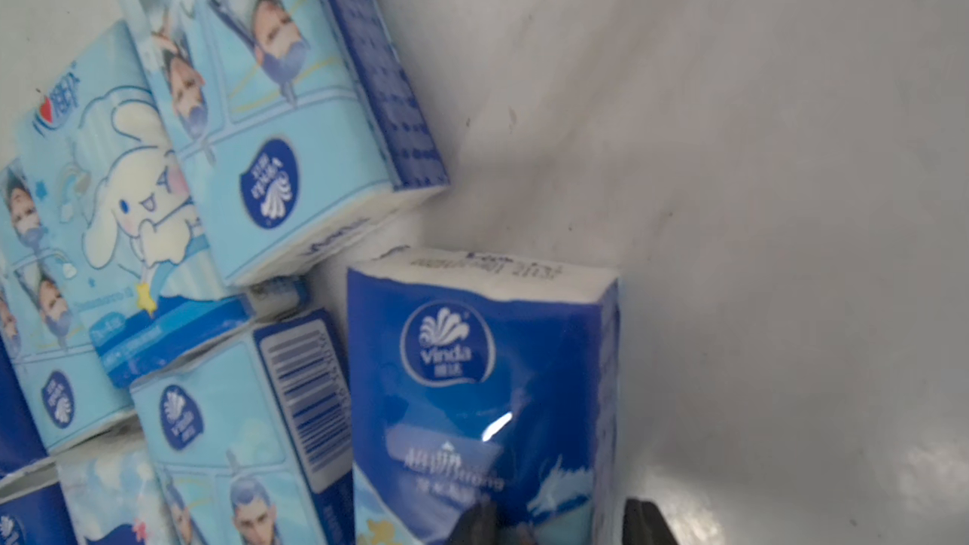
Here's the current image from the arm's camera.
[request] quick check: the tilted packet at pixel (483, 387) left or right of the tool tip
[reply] left
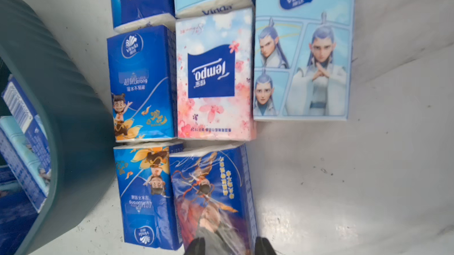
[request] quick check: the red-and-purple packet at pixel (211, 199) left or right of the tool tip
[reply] left
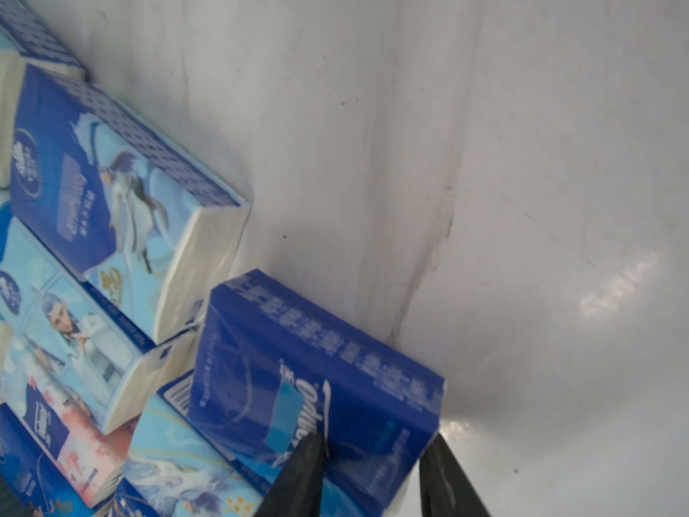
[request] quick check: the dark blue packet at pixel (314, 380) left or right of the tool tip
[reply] left
